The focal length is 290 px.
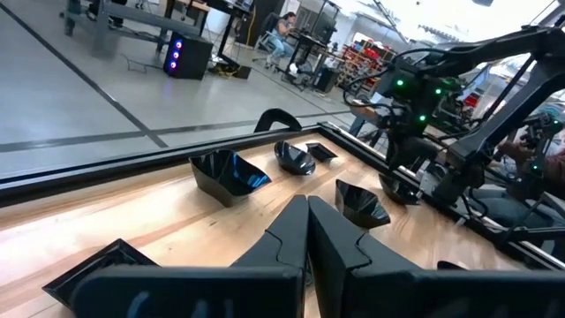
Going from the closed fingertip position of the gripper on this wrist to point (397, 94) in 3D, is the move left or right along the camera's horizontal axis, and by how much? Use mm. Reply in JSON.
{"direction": "right", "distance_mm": 212}

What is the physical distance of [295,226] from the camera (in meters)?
0.078

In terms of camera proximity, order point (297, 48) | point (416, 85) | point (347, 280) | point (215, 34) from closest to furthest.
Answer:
point (347, 280) < point (416, 85) < point (215, 34) < point (297, 48)

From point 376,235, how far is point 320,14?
492.2 centimetres

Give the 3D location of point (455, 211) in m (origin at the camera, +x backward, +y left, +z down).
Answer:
(-0.671, -0.403, 0.117)

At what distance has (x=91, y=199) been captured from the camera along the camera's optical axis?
0.281 m

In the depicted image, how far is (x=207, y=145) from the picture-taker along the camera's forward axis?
447mm

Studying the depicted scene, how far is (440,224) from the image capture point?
61.4 centimetres

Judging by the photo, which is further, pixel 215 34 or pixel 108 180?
pixel 215 34

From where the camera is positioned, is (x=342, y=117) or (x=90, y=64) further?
(x=342, y=117)

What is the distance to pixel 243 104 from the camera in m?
3.590

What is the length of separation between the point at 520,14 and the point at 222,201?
5411 millimetres

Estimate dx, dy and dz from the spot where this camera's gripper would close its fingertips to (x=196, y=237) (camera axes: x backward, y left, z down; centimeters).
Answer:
(-18.8, 10.2, 5.9)

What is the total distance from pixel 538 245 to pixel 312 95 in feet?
15.691

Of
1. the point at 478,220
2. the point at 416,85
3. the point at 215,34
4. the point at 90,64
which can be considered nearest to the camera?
the point at 416,85

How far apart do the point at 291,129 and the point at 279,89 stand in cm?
460.0

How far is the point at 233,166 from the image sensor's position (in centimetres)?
41.3

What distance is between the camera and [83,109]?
6.568 ft

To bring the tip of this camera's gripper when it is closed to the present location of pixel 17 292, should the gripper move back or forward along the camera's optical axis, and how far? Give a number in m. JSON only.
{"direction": "forward", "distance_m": 0.081}

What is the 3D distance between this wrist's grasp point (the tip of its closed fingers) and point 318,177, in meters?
0.452

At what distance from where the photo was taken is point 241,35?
4832mm

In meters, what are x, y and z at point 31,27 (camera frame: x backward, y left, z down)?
(-2.843, 2.539, -1.343)

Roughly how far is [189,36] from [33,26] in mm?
1509

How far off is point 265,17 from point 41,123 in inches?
155.01

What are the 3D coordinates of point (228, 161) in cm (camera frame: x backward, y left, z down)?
(-41.4, 8.1, -0.1)

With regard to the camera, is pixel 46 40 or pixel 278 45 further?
pixel 278 45

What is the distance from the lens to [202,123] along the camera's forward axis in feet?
8.687
